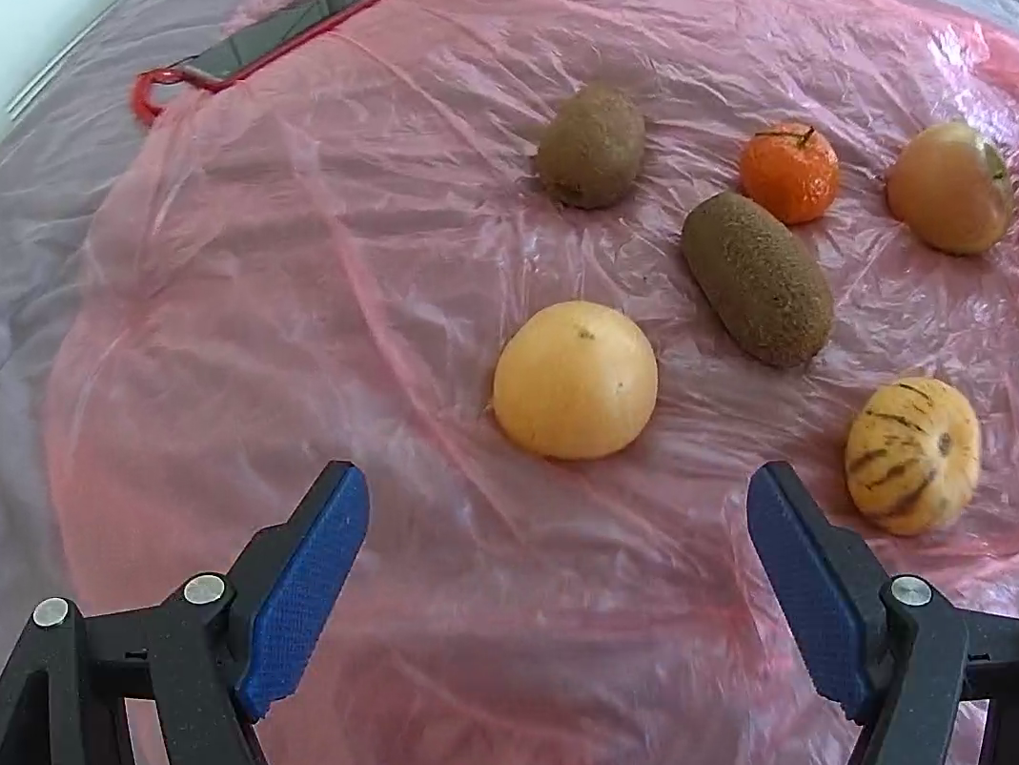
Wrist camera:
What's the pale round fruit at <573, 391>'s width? Approximately 0.05 meters.
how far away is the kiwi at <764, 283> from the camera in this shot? Approximately 0.20 meters.
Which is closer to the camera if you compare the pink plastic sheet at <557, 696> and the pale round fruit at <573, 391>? The pink plastic sheet.
